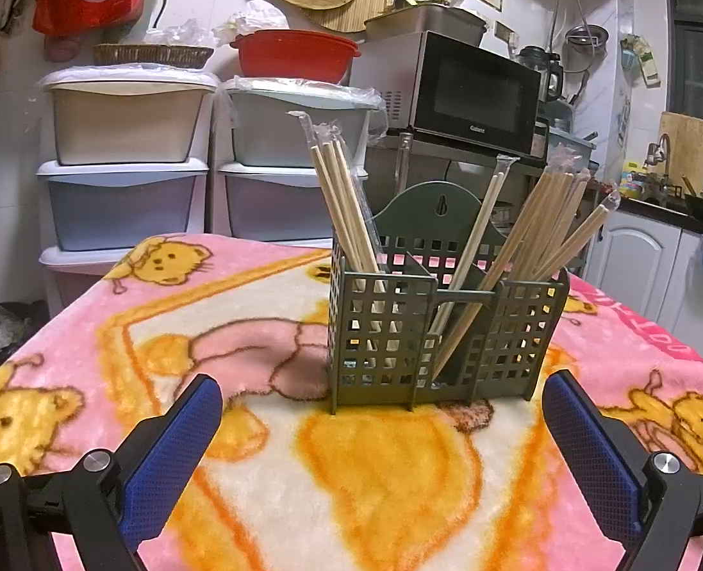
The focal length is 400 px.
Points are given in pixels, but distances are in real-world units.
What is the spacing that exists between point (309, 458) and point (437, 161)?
137.0cm

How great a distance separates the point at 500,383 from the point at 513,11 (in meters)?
1.797

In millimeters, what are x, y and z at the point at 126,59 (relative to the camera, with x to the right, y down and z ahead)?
(-430, -415, 564)

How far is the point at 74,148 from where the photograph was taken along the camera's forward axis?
56.0 centimetres

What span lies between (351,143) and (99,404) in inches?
29.24

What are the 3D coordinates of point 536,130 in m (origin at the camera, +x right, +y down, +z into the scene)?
(0.606, -0.513, 1.135)

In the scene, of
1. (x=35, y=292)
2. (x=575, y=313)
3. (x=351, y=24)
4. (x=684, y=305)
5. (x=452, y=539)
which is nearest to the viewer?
(x=452, y=539)

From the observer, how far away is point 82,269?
1.966 ft

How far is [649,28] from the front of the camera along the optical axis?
141.7 centimetres

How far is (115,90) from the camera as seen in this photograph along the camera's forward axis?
0.531 meters

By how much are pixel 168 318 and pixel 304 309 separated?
0.486ft

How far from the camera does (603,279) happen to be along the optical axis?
1.529 metres

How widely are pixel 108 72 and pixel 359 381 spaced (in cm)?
65.5

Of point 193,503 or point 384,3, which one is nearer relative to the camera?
point 193,503

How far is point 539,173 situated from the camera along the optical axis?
1159 millimetres

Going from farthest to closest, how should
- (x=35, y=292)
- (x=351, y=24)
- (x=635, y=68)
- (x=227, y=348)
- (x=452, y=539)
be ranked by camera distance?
1. (x=635, y=68)
2. (x=351, y=24)
3. (x=35, y=292)
4. (x=227, y=348)
5. (x=452, y=539)

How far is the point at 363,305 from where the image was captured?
0.254 metres

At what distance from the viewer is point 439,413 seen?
0.278m

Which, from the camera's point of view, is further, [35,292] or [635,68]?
[635,68]

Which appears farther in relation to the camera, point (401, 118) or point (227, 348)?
point (401, 118)

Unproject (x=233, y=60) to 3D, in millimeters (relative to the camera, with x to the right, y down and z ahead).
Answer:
(-324, -595, 901)

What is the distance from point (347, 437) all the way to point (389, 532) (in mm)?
81

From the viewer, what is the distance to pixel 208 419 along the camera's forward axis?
0.104 m
